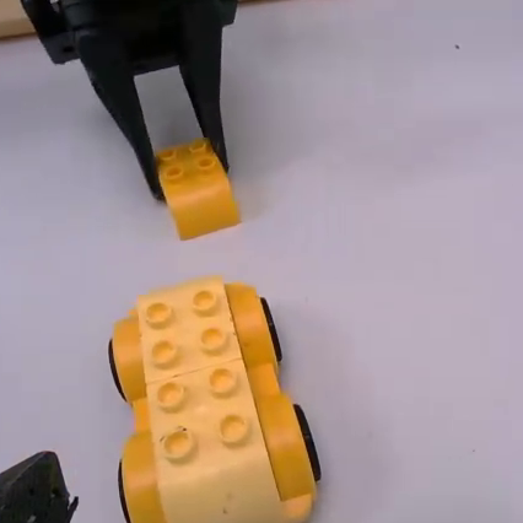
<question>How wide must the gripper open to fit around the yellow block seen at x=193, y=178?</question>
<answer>Around 0.031 meters across.</answer>
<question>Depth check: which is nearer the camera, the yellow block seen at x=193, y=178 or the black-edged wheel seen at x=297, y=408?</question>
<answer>The black-edged wheel, it seems.</answer>
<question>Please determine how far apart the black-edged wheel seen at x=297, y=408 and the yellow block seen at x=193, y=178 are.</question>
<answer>It's about 0.134 meters.</answer>
